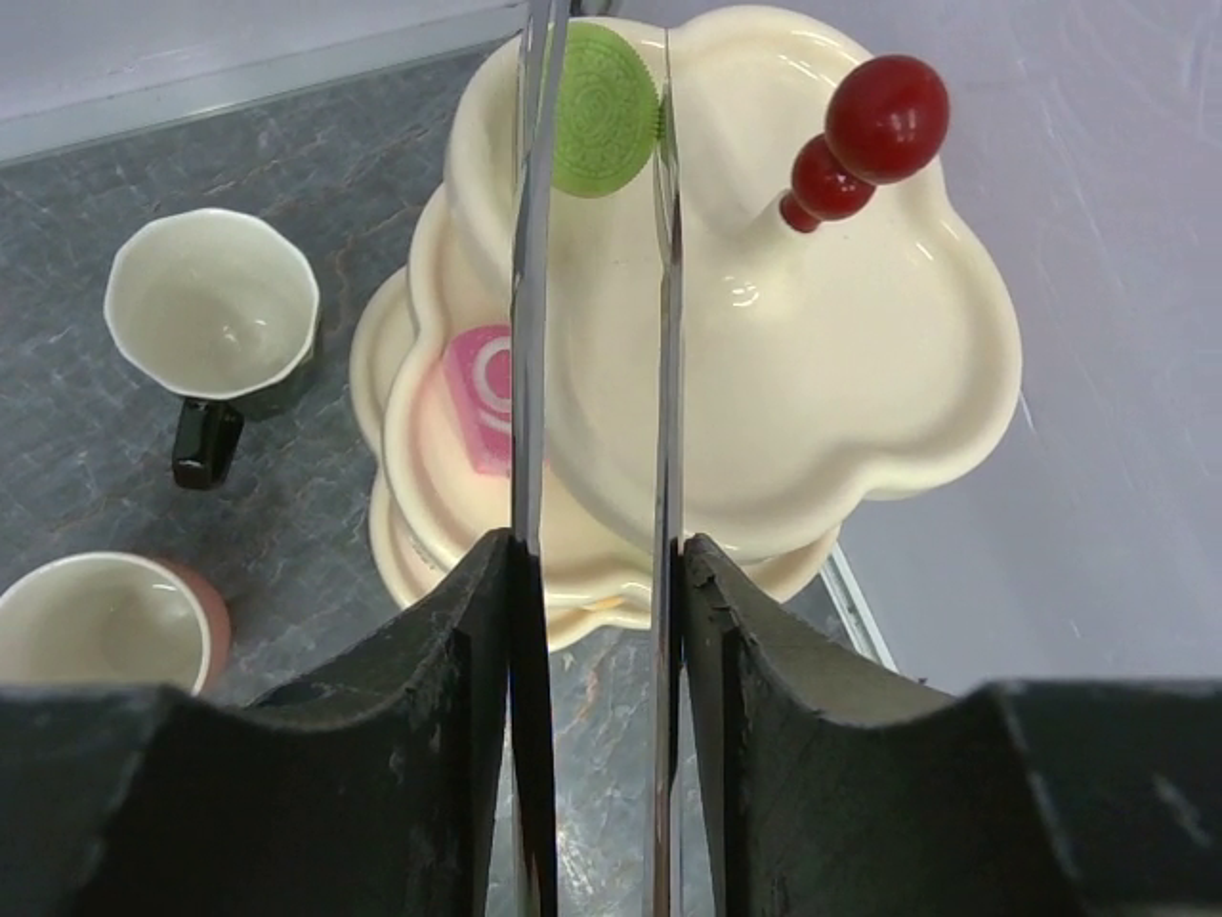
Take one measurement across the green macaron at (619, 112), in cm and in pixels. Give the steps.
Actual size: about 2.7 cm
Edges: (559, 108), (658, 115)
Size in the image = sqrt((658 - 559)^2 + (115 - 108)^2) = 99 px
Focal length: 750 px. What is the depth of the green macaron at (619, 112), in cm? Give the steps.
Distance = focal length * actual size / size in the image = 750 * 2.7 / 99 = 20.5 cm
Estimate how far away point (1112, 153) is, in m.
0.293
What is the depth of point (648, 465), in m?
0.208
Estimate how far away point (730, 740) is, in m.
0.092
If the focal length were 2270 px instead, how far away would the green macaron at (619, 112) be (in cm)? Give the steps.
Distance = focal length * actual size / size in the image = 2270 * 2.7 / 99 = 61.9 cm
